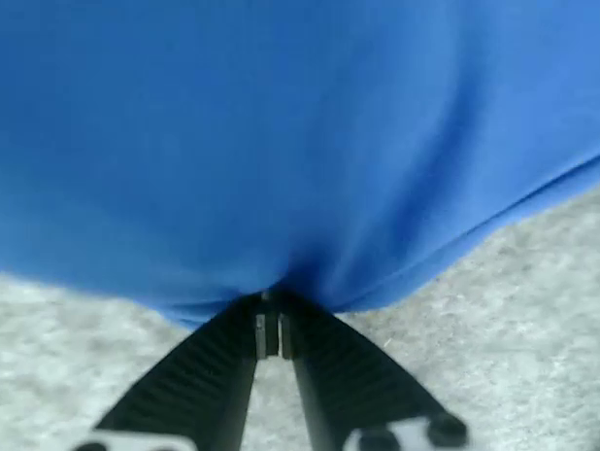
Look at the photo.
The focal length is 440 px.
[INFO] nearer the camera, the surface at (259, 208) or the surface at (460, 48): the surface at (460, 48)
[INFO] nearer the camera, the surface at (459, 237) or the surface at (485, 44): the surface at (485, 44)
[INFO] nearer the camera, the surface at (550, 40) or the surface at (412, 236): the surface at (550, 40)
[INFO] distance camera to the surface at (153, 128): 10.5 centimetres
